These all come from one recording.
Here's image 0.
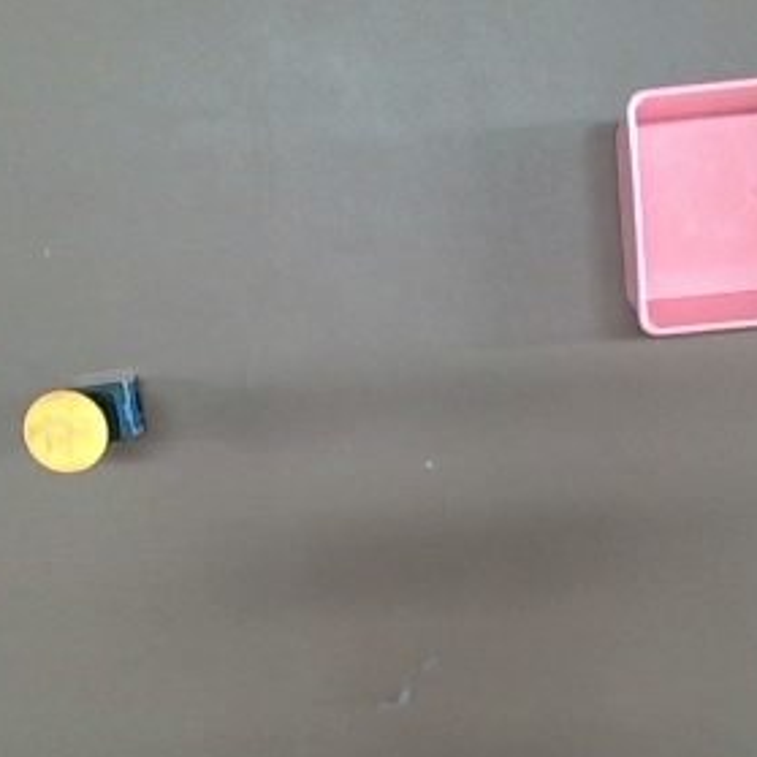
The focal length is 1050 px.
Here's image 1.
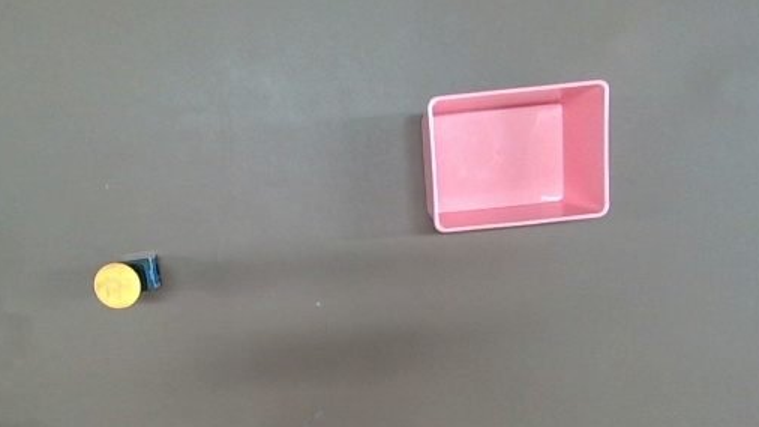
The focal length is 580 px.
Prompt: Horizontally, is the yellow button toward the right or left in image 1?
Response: left

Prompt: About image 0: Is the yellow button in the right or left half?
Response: left

